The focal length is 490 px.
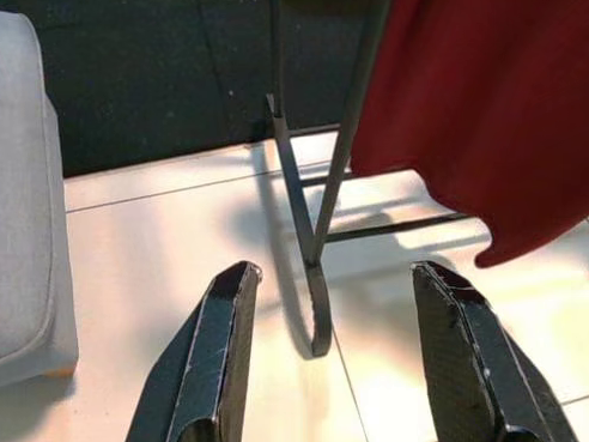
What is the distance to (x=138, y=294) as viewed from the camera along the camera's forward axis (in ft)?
2.69

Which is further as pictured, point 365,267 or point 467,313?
point 365,267

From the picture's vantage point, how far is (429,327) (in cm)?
10.1

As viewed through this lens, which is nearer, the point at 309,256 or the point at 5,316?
the point at 5,316

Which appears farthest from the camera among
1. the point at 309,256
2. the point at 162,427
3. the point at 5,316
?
the point at 309,256

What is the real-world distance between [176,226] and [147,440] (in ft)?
2.77

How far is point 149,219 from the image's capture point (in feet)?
2.93

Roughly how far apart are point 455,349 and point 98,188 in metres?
0.93

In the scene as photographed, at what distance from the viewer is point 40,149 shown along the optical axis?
60.0cm

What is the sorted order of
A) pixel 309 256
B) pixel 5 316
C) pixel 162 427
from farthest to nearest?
pixel 309 256
pixel 5 316
pixel 162 427

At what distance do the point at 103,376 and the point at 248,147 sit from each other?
1.629ft

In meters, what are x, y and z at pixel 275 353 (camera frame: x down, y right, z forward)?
(0.214, -0.031, 0.784)

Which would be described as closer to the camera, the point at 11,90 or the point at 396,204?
the point at 11,90

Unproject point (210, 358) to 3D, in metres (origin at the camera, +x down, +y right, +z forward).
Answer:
(0.021, -0.013, 0.076)

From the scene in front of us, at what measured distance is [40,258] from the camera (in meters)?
0.53

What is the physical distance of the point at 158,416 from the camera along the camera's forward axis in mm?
68

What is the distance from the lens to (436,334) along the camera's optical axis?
0.09 m

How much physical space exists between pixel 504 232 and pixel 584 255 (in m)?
0.33

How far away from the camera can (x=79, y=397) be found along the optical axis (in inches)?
29.36

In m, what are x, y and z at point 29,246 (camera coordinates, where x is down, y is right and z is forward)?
(0.027, -0.287, 0.522)

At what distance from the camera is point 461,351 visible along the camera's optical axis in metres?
0.08

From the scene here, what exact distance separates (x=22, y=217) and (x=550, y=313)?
844mm

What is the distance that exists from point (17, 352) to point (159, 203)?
1.500 ft
